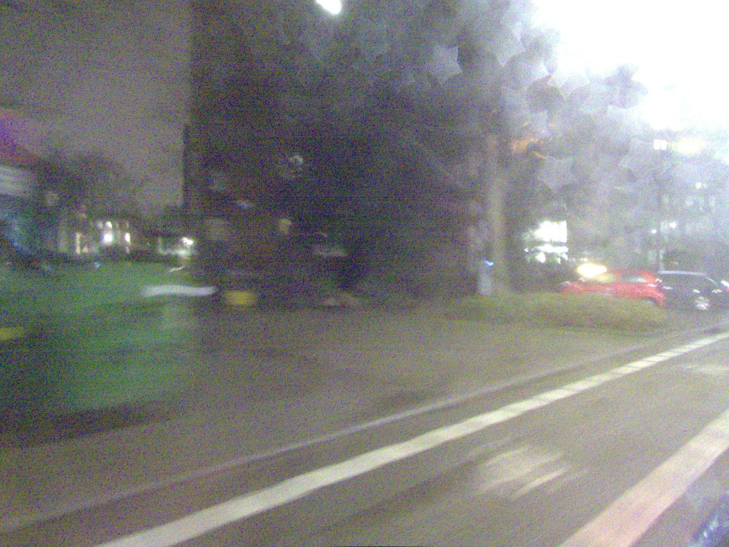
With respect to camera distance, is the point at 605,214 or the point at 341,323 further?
the point at 605,214

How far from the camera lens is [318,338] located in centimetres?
912

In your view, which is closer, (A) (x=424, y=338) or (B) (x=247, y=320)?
(A) (x=424, y=338)

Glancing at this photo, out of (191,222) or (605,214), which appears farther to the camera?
(605,214)

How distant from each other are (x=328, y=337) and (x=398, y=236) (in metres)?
6.46

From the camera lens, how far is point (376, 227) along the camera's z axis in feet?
46.4

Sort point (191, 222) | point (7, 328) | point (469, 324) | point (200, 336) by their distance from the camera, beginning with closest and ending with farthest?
point (7, 328) < point (200, 336) < point (469, 324) < point (191, 222)

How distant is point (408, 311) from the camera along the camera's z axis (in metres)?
13.3

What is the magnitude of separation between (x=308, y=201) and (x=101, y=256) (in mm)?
30807

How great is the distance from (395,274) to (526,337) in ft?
23.5

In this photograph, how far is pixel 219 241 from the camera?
84.8 feet

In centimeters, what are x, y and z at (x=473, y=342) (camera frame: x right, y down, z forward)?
(214, 131, 887)

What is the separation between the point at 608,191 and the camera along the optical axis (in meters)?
51.6

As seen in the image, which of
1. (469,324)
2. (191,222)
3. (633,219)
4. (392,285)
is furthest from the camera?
(633,219)

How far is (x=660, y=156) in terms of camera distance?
60.5 meters

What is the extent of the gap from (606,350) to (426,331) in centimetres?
363

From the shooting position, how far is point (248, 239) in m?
21.6

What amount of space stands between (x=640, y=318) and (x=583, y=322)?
123cm

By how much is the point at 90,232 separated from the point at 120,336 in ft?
246

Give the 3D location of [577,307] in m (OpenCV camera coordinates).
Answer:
(5.22, 0.82, 10.94)

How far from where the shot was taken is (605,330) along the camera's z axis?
33.9ft

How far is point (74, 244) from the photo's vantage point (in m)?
68.9

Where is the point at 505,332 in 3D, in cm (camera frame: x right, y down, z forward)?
(314, 127, 1000)
